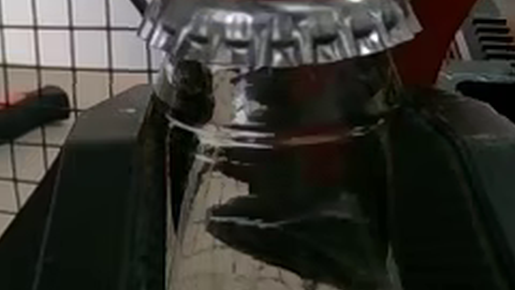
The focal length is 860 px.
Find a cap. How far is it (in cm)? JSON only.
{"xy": [271, 16], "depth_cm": 7.5}
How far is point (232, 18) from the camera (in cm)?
7.6
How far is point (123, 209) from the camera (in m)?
0.07
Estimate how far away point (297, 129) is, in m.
0.08
